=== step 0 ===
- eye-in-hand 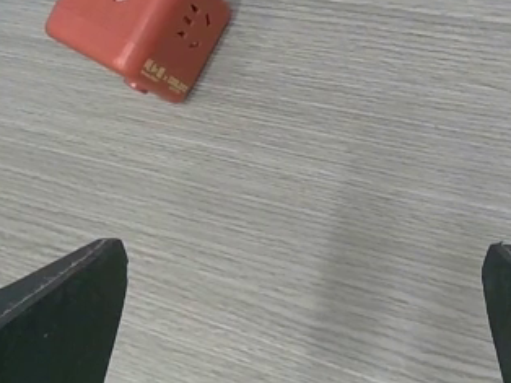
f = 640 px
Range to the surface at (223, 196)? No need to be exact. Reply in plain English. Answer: Maybe 315mm.
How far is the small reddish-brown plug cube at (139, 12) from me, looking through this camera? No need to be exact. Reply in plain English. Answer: That's 280mm.
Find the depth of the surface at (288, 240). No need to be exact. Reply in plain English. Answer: 300mm or so.
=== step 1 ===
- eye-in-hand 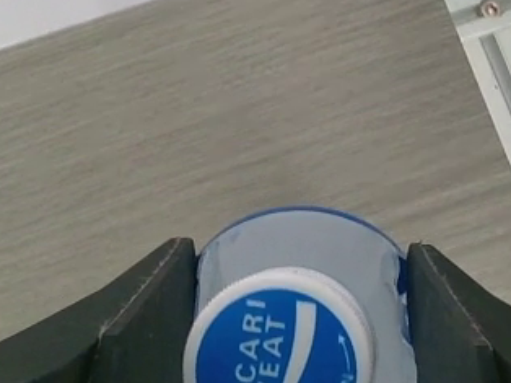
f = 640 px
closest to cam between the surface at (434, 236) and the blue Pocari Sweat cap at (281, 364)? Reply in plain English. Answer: Pretty sure it's the blue Pocari Sweat cap at (281, 364).
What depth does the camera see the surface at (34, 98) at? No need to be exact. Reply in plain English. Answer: It's roughly 341mm from the lens.
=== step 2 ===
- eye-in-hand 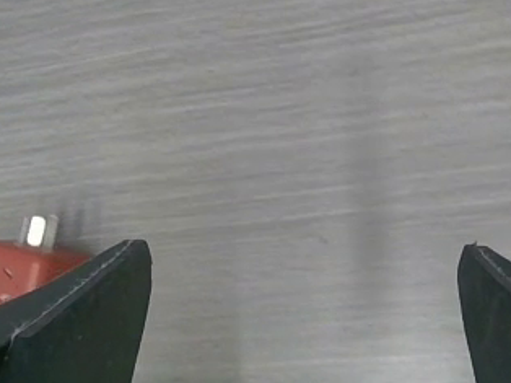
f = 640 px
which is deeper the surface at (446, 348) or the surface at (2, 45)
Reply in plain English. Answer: Looks like the surface at (2, 45).
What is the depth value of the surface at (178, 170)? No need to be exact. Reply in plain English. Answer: It's about 408mm away.
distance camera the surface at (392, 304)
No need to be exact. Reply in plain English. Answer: Roughly 358mm from the viewpoint.
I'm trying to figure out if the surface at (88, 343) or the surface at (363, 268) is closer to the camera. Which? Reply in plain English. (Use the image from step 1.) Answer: The surface at (88, 343) is closer to the camera.
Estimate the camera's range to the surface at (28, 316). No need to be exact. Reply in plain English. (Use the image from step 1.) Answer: Approximately 319mm.
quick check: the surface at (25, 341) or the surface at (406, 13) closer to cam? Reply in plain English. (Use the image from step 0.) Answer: Should be the surface at (25, 341).
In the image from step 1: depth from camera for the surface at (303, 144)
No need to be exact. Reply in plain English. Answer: I'd say 319mm.
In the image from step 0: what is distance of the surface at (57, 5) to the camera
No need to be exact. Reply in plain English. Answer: Somewhere near 296mm.
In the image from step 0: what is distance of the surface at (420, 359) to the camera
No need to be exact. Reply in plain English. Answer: Somewhere near 271mm.
